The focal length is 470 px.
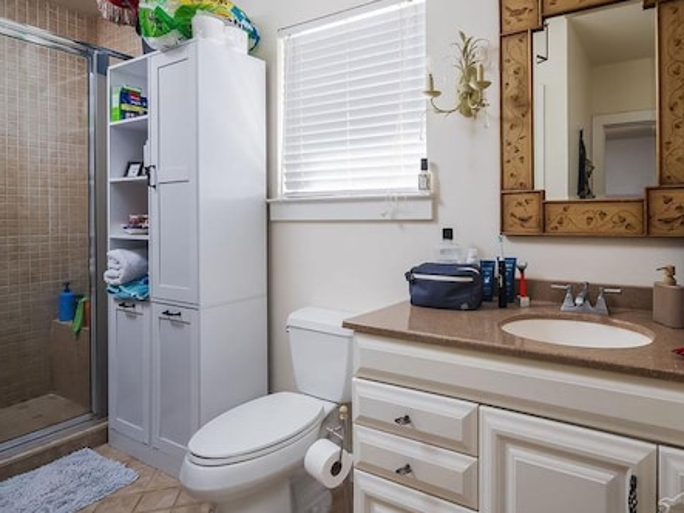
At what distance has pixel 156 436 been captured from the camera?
2.20 meters

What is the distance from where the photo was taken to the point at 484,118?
1.77 metres

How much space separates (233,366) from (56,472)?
1.01m

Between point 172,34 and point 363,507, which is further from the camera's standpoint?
point 172,34

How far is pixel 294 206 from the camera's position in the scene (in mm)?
2227

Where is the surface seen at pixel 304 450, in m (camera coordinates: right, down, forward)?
(-0.13, 0.69, 1.64)

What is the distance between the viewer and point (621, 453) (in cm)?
99

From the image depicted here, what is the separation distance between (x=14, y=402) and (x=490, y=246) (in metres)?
2.70

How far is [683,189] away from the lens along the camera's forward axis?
1438 mm

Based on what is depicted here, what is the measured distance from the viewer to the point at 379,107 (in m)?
2.02

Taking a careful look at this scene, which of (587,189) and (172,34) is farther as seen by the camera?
(172,34)

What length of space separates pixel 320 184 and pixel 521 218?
917 millimetres

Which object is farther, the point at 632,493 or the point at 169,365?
the point at 169,365

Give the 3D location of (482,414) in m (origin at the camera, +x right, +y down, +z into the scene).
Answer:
(0.34, 0.39, 1.16)

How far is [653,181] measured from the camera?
1482mm

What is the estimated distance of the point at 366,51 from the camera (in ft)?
6.74

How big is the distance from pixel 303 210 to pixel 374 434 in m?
1.16

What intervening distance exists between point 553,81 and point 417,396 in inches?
46.0

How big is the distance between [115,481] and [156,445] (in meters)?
0.22

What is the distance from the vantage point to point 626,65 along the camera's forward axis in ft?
5.00

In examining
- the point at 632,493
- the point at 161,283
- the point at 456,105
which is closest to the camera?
the point at 632,493

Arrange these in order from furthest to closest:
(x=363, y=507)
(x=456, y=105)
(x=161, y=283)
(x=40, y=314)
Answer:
(x=40, y=314), (x=161, y=283), (x=456, y=105), (x=363, y=507)

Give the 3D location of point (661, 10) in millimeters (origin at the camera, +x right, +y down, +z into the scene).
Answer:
(965, -744, 1470)
